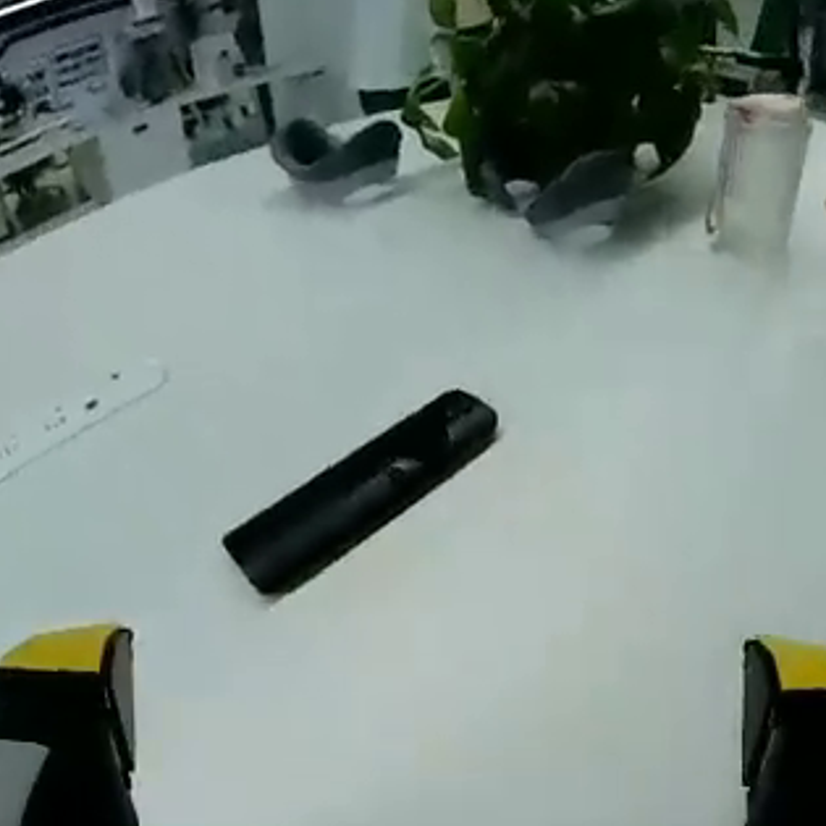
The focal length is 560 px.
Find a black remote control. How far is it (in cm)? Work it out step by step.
Location: (363, 489)
Endpoints: (345, 457), (388, 523)
Size in pixels = sqrt((388 - 345)**2 + (523 - 457)**2) = 79 px
Actual size ~ 3.9 cm
Depth = focal length * actual size / size in pixels = 560 * 3.9 / 79 = 27.6 cm
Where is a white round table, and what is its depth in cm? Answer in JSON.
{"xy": [625, 557], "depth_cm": 22.5}
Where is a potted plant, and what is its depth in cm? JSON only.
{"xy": [586, 59], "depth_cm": 45.6}
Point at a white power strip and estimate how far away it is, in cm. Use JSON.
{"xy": [9, 460], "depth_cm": 29.4}
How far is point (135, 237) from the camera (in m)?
0.619
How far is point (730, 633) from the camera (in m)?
0.185
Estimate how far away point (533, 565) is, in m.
0.227
